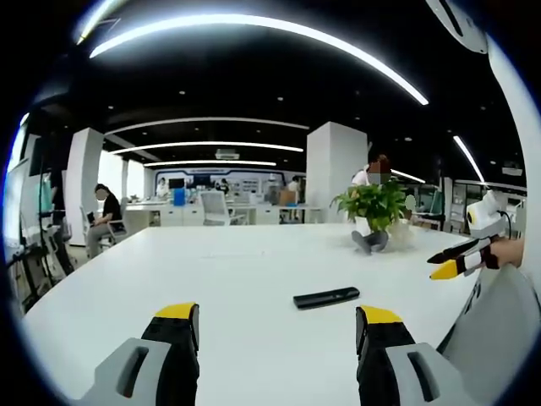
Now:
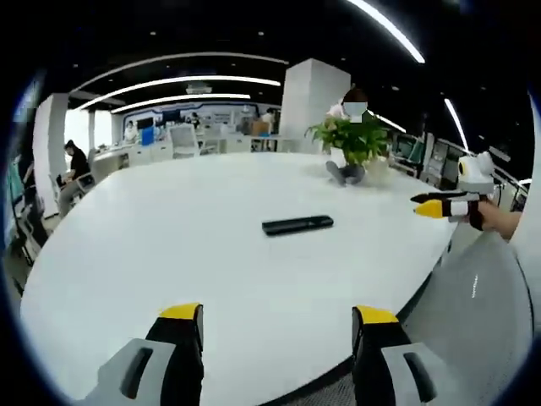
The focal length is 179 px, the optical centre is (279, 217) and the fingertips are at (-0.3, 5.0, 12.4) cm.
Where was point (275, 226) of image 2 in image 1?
[305, 299]
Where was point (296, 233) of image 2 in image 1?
[324, 306]
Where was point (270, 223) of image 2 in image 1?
[301, 297]
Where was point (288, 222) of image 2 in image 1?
[318, 296]
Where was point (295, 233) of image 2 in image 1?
[324, 305]
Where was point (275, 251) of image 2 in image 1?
[304, 325]
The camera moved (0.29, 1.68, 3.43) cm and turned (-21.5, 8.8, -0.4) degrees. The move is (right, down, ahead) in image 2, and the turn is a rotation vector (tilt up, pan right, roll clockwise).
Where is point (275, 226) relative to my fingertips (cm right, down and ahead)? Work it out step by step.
In image 1: (305, 299)
Lens distortion: small
Without the rotation = (305, 299) rotated by (21.5, -8.8, 0.4) degrees = (276, 226)
Parallax in x = 276 − 275 = 1 px, too small to triangulate
Depth ≈ 33.9 cm
Right of the camera = (x − centre x) × depth ÷ focal length = (275 − 279) × 33.9 ÷ 179 = -0.8 cm
Down from the camera = (y − centre y) × depth ÷ focal length = (226 − 217) × 33.9 ÷ 179 = 1.7 cm
Offset = (right, down, depth) − fingertips = (-0.8, 1.7, 33.9) − (-0.3, 5.0, 12.4) = (-0.5, -3.3, 21.5) cm
Is that point where the fingertips would close? no
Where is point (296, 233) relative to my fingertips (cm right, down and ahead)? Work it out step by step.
In image 1: (324, 306)
Lens distortion: too large to triangulate
Depth ≈ 34.5 cm
Right of the camera = (x − centre x) × depth ÷ focal length = (296 − 279) × 34.5 ÷ 179 = 3.3 cm
Down from the camera = (y − centre y) × depth ÷ focal length = (233 − 217) × 34.5 ÷ 179 = 3.1 cm
Offset = (right, down, depth) − fingertips = (3.3, 3.1, 34.5) − (-0.3, 5.0, 12.4) = (3.6, -1.9, 22.1) cm
Is that point where the fingertips would close? no
